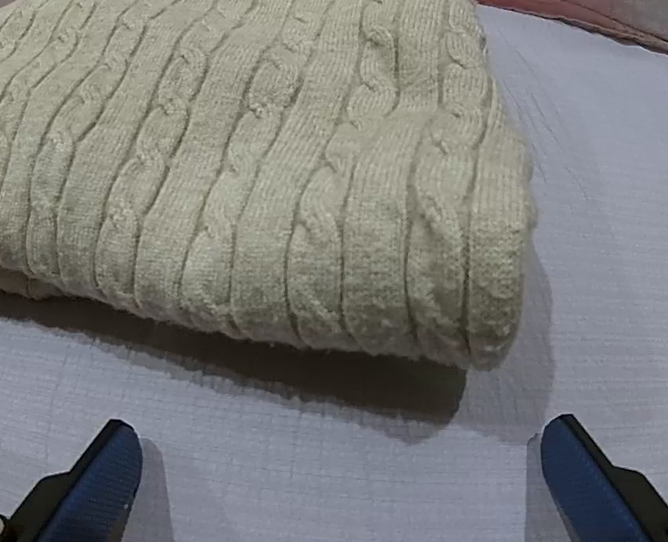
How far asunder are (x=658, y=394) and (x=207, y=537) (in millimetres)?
124

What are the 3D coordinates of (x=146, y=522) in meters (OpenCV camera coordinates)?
(-0.044, 0.057, 0.093)

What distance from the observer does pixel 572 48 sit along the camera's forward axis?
0.828 ft

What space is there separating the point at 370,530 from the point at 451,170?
77mm

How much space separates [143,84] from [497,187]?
8.8 cm

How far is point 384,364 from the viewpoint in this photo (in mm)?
120

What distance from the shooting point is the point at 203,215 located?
0.097 meters

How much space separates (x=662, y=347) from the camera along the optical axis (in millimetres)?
120

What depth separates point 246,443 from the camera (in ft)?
0.351

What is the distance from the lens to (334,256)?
0.087 m

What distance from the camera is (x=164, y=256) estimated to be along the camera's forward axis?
9.7cm

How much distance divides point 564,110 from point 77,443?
23.4 cm

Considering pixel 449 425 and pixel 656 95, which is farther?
pixel 656 95

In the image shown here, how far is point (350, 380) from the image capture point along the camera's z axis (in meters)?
0.118

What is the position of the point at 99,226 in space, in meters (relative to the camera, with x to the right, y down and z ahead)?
(-0.054, -0.011, 0.100)

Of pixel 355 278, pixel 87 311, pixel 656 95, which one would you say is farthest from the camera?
pixel 656 95

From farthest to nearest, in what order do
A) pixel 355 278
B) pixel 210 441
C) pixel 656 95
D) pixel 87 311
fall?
pixel 656 95 → pixel 87 311 → pixel 210 441 → pixel 355 278

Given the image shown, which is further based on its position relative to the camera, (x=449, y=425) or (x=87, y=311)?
(x=87, y=311)

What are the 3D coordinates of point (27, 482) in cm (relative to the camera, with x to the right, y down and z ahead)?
(-8.0, 5.4, 9.7)

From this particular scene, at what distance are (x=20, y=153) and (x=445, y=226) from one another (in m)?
0.105

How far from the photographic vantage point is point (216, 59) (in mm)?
111

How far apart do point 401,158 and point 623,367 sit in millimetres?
88

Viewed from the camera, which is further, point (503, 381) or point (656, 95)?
point (656, 95)
